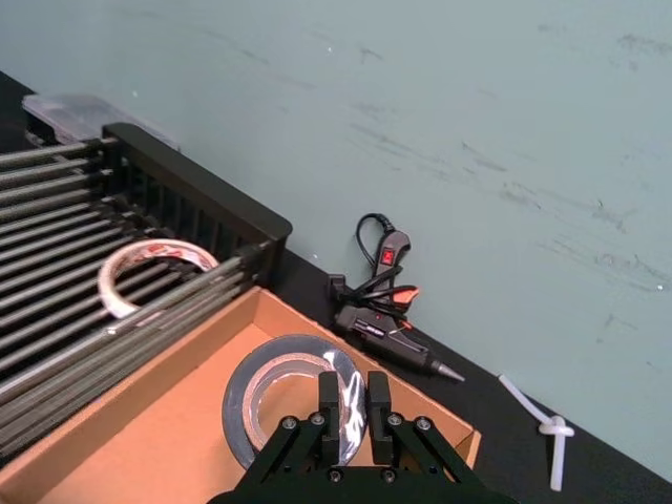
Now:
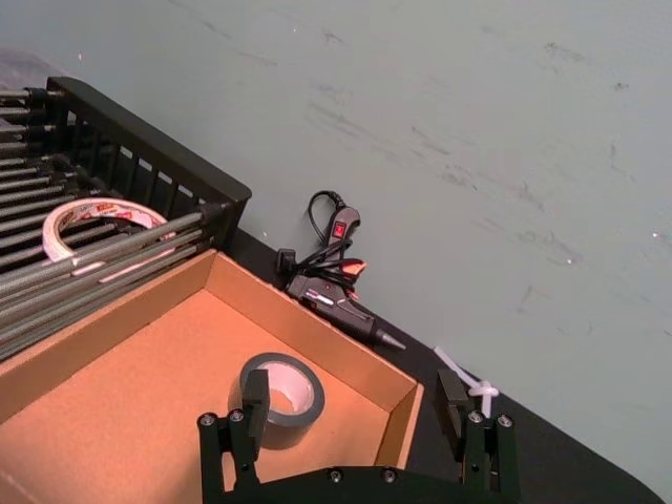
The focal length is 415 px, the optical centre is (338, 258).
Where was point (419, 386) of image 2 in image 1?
[476, 433]
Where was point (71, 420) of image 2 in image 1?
[123, 476]
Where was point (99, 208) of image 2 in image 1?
[151, 249]
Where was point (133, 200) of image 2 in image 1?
[183, 237]
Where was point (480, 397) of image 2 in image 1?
[552, 436]
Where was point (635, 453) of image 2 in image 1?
out of view
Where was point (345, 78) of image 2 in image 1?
[386, 95]
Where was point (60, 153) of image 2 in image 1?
[118, 194]
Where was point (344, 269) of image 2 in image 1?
[395, 298]
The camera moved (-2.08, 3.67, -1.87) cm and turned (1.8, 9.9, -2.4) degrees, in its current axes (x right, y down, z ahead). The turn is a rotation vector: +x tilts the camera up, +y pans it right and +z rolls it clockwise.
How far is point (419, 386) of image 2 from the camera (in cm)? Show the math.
Same point in image 1: (476, 433)
Lens distortion: small
Without the rotation = (476, 433) rotated by (-1.8, -9.9, 2.4) degrees = (394, 445)
Disparity in y = 445 - 386 = 59 px
Pixels from centre = 445 - 258 = 187 px
Depth = (focal length * move down - pixels from centre * move ahead) / disparity = (415 * 3.67 - 187 * (-1.87)) / 59 = (1523.05 - (-349.69)) / 59 = 1872.74 / 59 = 31.7 cm
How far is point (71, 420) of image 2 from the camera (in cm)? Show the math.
Same point in image 1: (123, 476)
Lens distortion: small
Without the rotation = (123, 476) rotated by (-1.8, -9.9, 2.4) degrees = (6, 508)
Disparity in y = 508 - 420 = 88 px
Pixels from centre = 508 - 258 = 250 px
Depth = (focal length * move down - pixels from centre * move ahead) / disparity = (415 * 3.67 - 250 * (-1.87)) / 88 = (1523.05 - (-467.5)) / 88 = 1990.55 / 88 = 22.6 cm
